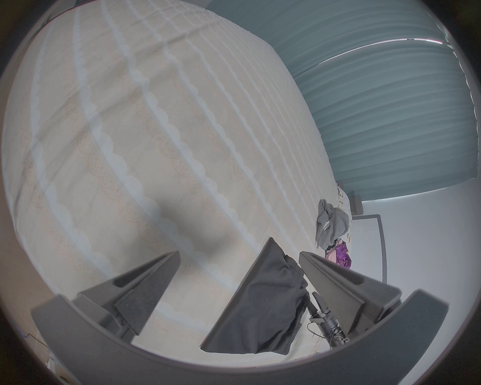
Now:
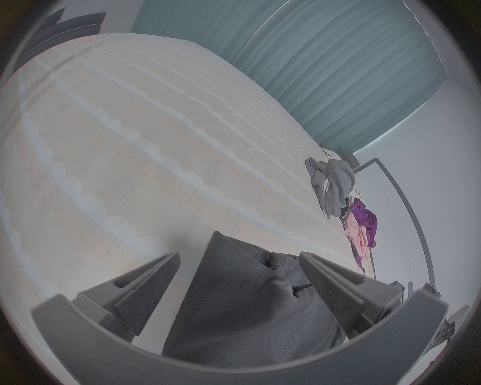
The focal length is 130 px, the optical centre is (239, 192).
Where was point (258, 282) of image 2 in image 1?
[279, 265]
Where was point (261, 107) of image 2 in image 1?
[307, 145]
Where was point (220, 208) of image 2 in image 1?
[274, 226]
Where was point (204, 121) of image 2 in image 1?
[277, 165]
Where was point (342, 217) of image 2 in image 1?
[327, 251]
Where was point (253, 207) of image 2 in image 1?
[285, 229]
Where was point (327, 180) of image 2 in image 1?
[328, 221]
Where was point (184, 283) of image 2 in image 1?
[256, 256]
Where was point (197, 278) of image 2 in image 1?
[264, 256]
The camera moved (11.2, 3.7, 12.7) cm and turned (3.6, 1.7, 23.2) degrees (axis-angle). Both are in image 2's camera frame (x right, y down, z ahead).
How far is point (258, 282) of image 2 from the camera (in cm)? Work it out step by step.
In image 1: (279, 265)
Lens distortion: too large to triangulate
Depth by eye ≈ 10.5 cm
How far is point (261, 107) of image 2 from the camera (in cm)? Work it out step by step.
In image 1: (307, 145)
Lens distortion: too large to triangulate
Depth by eye ≈ 44.5 cm
